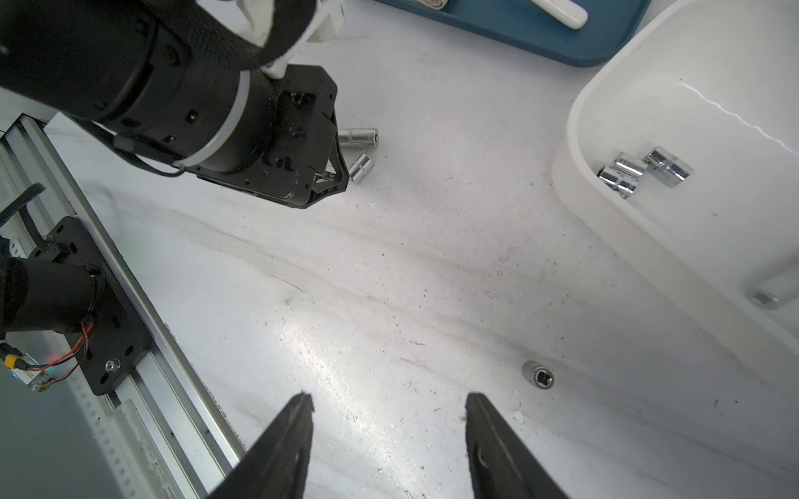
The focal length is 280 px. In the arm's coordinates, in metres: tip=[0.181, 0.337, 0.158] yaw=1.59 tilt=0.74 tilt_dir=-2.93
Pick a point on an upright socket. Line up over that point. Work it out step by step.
Upright socket: pixel (537, 374)
Where the gripper would land: (420, 362)
Error right in the picture ≈ 0.083 m
Error up in the picture ≈ -0.004 m
Picture right, in the arm's axes = (cos(yaw), sin(yaw)) = (cos(1.59), sin(1.59)) = (-0.019, 1.000)
Picture up, in the arm's axes = (-sin(yaw), cos(yaw)) = (-1.000, -0.019)
Move = error right × picture right + error up × picture up = 0.083 × (-0.019, 1.000) + (-0.004) × (-1.000, -0.019) = (0.002, 0.083) m
New position = tip + move = (0.181, 0.337) + (0.002, 0.083) = (0.183, 0.420) m
Length of the move = √(0.002² + 0.083²) = 0.083 m
Lined up already (within 0.02 m)? 0.083 ≥ 0.02, so no
